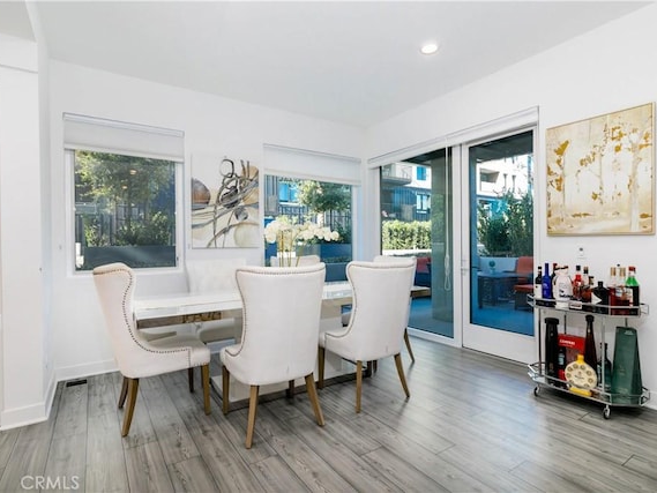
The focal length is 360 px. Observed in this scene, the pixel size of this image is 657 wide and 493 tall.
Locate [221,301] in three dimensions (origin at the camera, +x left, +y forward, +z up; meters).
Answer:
(0.73, 2.48, -0.38)

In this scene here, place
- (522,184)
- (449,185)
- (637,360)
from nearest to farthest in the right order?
(637,360) < (522,184) < (449,185)

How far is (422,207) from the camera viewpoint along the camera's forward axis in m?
4.30

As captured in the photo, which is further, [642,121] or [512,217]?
[512,217]

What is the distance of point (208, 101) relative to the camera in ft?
12.5

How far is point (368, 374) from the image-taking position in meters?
3.06

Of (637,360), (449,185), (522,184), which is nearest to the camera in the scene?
(637,360)

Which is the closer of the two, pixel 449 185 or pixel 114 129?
pixel 114 129

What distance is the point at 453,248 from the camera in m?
3.90

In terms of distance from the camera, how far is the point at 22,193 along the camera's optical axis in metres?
2.29

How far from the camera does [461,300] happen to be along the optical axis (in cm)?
381

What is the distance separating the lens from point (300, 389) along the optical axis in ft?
9.07

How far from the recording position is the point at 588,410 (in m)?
2.36

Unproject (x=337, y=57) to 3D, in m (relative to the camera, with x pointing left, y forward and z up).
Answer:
(-0.08, 3.05, 1.60)

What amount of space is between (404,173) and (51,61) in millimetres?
3630

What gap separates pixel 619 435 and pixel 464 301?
1.82 meters

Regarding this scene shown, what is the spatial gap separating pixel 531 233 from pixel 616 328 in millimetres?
1043

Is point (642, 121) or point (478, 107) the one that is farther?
point (478, 107)

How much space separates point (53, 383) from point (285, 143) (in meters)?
3.16

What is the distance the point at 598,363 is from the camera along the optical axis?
2513 millimetres

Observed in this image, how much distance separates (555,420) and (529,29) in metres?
2.72

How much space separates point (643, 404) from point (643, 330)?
478 millimetres

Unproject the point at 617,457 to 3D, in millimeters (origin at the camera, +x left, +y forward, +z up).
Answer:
(-1473, 1826, -1077)
